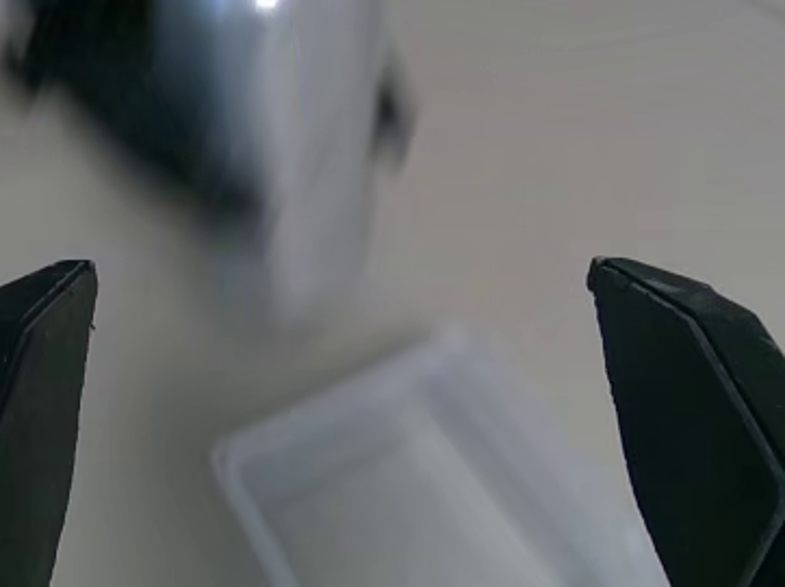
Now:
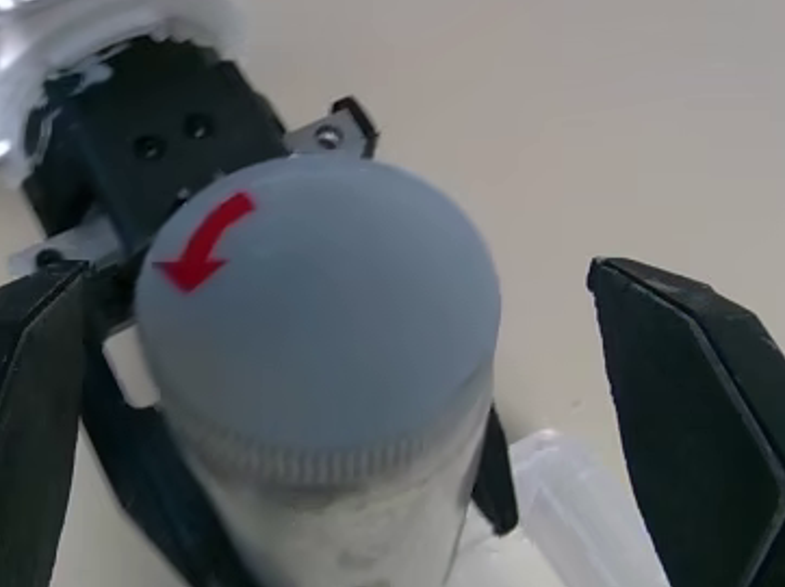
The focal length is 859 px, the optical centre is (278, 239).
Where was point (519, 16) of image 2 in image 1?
out of view
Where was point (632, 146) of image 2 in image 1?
[540, 102]
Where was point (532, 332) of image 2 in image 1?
[448, 256]
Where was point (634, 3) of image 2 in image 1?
out of view
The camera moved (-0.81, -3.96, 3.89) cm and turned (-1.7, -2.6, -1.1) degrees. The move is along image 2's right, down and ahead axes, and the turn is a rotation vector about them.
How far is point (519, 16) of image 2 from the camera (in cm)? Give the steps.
In image 1: out of view, so can't triangulate
Estimated depth ≈ 50.4 cm
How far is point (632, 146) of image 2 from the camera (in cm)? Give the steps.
In image 1: (540, 102)
Lens distortion: small
With the camera's turn undone = (540, 102) rotated by (1.7, 2.6, 1.1) degrees = (588, 79)
Disparity in y = 79 - 146 = -67 px
Pixels from centre = 79 - 239 = -160 px
Depth = (focal length * move down - pixels from centre * move ahead) / disparity = (859 * (-3.96) - (-160) * 3.89) / (-67) = (-3401.64 - (-622.4)) / (-67) = -2779.24 / (-67) = 41.5 cm
